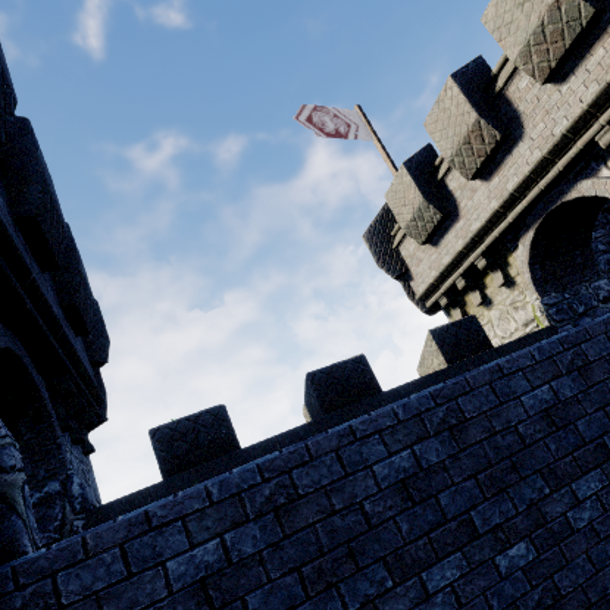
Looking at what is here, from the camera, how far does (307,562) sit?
12.4ft

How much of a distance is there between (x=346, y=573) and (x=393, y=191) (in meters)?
10.7

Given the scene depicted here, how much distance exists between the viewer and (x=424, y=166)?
40.3ft

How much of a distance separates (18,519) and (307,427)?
478cm

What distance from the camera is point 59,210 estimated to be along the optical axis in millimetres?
7409

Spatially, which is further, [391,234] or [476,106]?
[391,234]

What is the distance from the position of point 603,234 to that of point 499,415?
12437 millimetres

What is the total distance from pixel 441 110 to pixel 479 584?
946 centimetres

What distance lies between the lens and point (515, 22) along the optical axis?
833cm

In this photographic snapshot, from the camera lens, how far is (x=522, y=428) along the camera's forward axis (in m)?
4.74

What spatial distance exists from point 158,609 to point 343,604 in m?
1.42

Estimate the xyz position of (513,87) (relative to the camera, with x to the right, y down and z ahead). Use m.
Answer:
(4.11, -4.24, 9.24)

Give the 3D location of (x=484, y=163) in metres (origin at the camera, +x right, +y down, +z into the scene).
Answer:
(3.90, -3.03, 10.15)

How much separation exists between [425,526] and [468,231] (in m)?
8.69

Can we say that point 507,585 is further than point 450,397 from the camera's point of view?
No

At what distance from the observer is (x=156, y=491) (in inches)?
278

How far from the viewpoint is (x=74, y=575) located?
343cm

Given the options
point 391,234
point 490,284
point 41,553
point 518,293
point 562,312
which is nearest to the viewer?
point 41,553

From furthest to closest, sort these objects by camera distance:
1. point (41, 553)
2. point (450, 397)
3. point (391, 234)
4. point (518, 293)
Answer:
point (391, 234) > point (518, 293) > point (450, 397) > point (41, 553)

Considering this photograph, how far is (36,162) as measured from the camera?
681 centimetres

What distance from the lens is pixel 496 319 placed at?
39.1 ft

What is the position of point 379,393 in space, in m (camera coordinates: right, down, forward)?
(1.51, 1.77, 9.24)

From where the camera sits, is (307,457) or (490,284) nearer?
(307,457)
